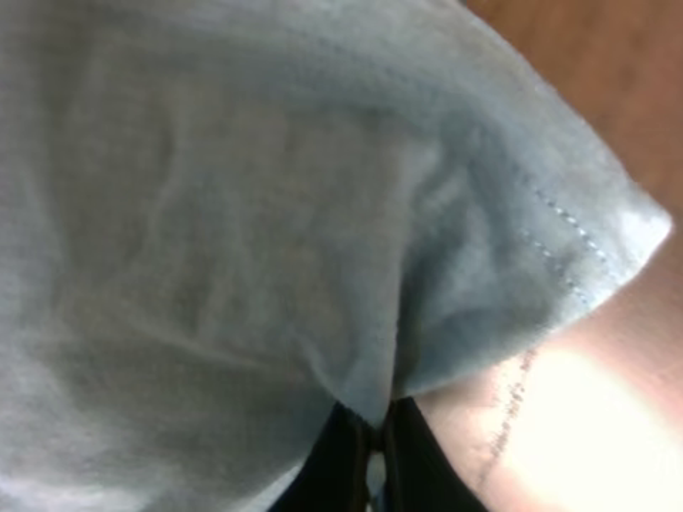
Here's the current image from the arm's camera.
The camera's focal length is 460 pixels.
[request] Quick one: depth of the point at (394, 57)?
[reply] 3.1 inches, roughly.
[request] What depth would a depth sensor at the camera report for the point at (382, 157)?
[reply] Looks like 3.3 inches.
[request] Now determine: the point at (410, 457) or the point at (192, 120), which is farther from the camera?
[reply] the point at (192, 120)
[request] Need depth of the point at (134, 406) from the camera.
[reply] About 3.8 inches.
